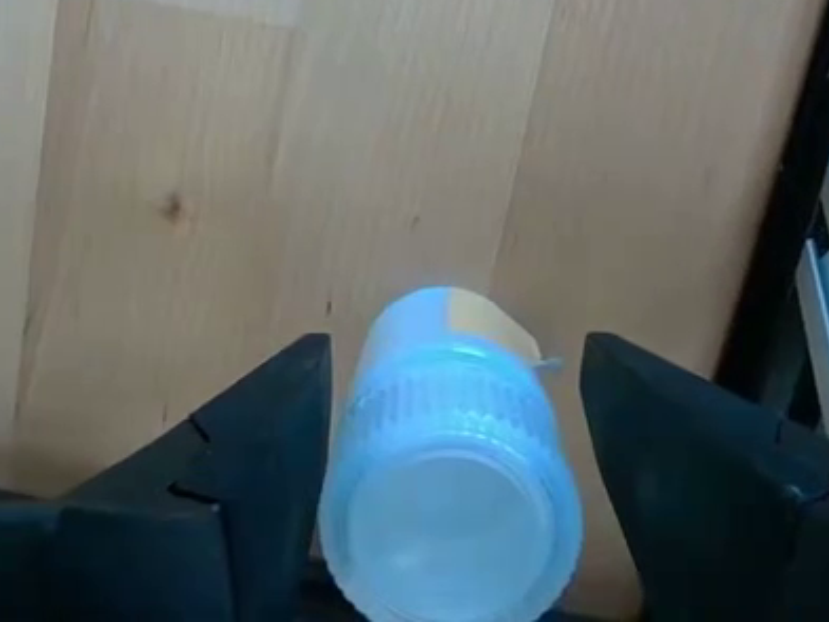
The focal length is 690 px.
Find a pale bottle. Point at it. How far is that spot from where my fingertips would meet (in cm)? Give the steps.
Where the fingertips would meet: pixel (454, 368), depth ≈ 11.0 cm
Pale bottle: pixel (448, 454), depth ≈ 7.8 cm
Forward = object depth - fingertip depth = 7.8 - 11.0 = -3.2 cm
Right of the fingertips ≈ -0.4 cm
Down from the fingertips ≈ 0.4 cm
Straight-line distance = √(forward² + right² + down²) = √((-3.2)² + (-0.4)² + 0.4²) = 3.2 cm
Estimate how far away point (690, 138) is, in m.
0.13
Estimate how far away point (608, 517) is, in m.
0.14
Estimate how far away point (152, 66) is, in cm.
13.3
